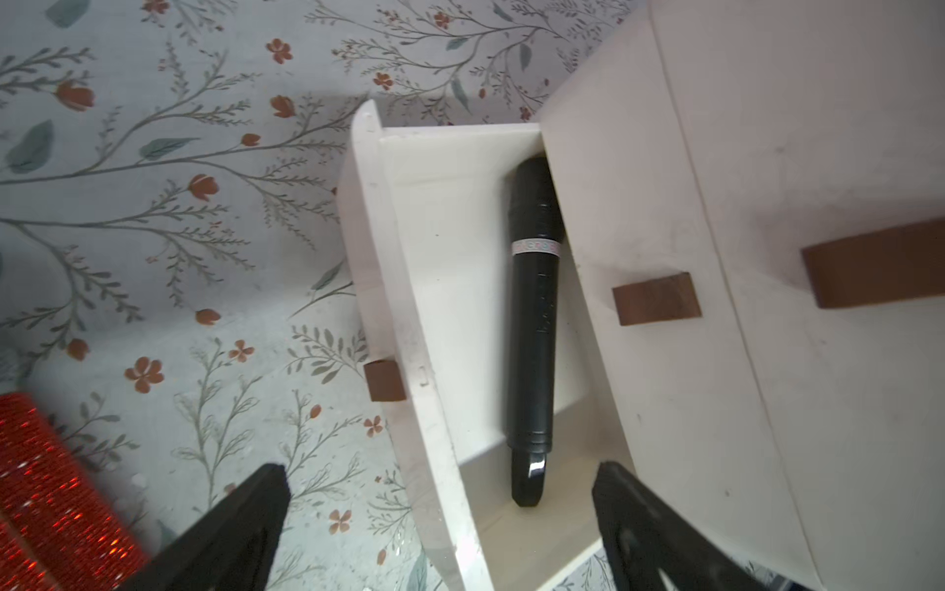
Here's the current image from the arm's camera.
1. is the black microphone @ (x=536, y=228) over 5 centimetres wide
no
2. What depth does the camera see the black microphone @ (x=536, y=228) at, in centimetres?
23.7
